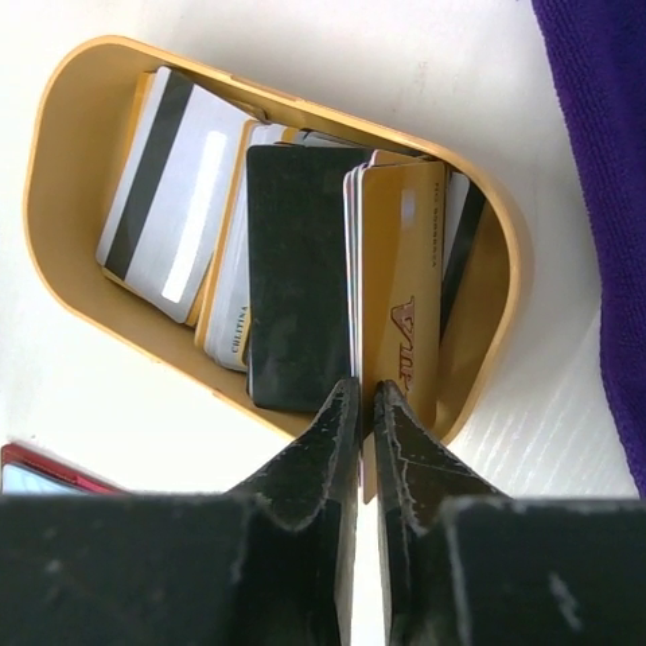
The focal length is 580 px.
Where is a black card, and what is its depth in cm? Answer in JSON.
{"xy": [298, 362], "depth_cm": 17.8}
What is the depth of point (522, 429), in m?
0.201
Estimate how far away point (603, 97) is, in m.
0.163
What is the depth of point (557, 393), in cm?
19.5
